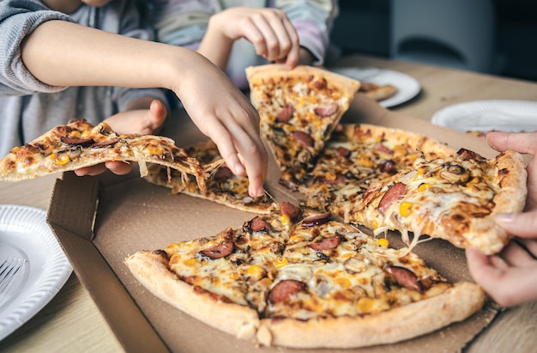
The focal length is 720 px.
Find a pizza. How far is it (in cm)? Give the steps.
Position in the image: (445, 198)
Endpoints: (332, 210), (526, 190)
Size in pixels = √((526 - 332)² + (210 - 190)²) = 195 px
Physical size ≈ 12.5 cm
Depth = focal length · physical size / size in pixels = 720 · 12.5 / 195 = 46.2 cm
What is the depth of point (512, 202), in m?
0.436
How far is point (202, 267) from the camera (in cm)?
45.4
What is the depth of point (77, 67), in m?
0.518
